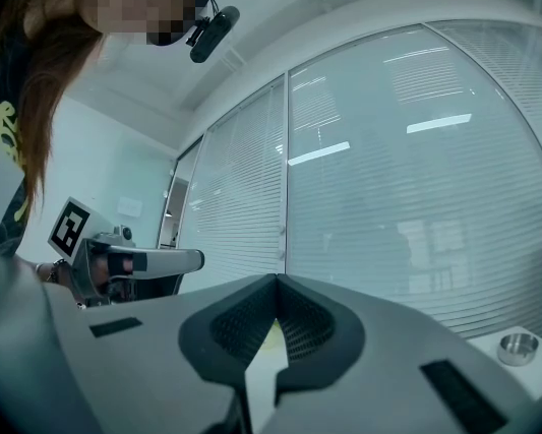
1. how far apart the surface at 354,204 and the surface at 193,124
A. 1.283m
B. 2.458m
B.
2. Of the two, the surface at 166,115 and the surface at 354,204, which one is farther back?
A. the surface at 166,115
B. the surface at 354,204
A.
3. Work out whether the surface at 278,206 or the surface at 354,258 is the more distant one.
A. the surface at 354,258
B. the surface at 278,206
B.
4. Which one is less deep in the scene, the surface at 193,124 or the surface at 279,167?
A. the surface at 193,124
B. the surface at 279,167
B.
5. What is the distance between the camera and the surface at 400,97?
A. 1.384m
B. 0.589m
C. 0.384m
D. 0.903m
C.
